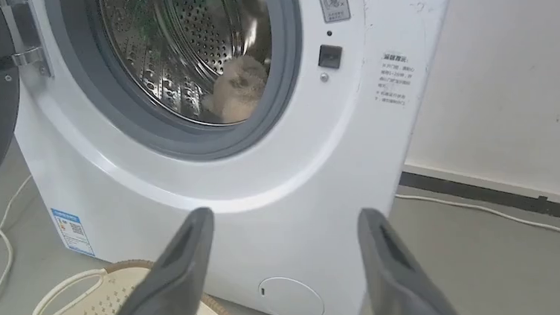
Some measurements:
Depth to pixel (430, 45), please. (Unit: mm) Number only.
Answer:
335
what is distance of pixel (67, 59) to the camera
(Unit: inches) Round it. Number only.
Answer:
20
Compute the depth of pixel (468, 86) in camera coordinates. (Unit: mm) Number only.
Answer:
847
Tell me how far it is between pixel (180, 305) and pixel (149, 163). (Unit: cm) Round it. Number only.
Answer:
51
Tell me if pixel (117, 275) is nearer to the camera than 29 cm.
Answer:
No.
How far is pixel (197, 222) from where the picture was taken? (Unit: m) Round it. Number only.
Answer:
0.10
